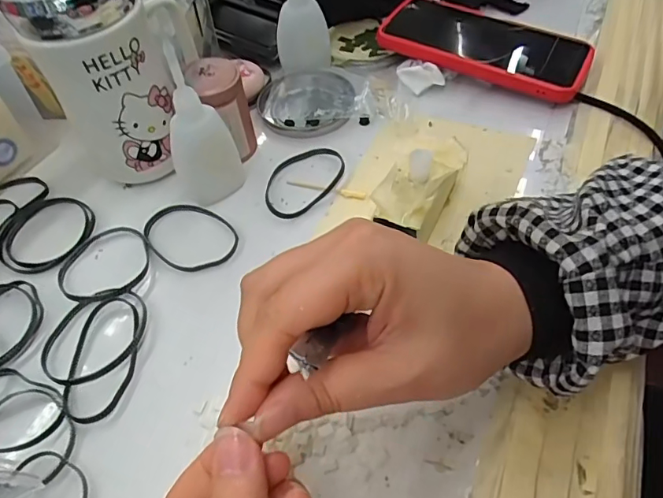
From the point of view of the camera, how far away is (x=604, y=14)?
1.557 feet

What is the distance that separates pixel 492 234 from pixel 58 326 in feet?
0.825

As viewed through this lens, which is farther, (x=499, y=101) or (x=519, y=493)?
(x=499, y=101)

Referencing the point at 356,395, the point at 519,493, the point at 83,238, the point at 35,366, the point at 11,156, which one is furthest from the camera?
the point at 11,156

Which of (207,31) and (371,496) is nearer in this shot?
(371,496)

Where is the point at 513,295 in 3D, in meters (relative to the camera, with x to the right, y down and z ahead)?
(0.071, 0.018, 0.197)

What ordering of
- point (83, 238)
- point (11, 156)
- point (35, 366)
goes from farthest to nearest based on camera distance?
point (11, 156), point (83, 238), point (35, 366)

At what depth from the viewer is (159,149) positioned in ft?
1.155

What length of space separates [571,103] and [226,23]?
33.4cm

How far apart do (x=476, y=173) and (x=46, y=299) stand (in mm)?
295

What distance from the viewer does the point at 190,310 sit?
11.95 inches

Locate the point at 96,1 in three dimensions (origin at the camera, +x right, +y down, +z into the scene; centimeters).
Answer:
(-13.6, -14.2, 29.0)

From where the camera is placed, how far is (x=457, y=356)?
0.182 m

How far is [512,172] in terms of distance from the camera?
0.354 m

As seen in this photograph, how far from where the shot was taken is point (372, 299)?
0.178m

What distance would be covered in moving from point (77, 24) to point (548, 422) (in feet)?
1.101

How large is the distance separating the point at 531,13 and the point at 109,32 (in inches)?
15.57

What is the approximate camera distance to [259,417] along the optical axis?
0.175 metres

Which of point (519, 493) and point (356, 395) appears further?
point (519, 493)

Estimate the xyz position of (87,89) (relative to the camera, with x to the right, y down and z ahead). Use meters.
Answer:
(-0.151, -0.098, 0.309)

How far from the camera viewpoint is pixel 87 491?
23.9cm

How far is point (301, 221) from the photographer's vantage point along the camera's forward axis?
1.111 feet

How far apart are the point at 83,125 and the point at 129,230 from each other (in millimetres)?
79
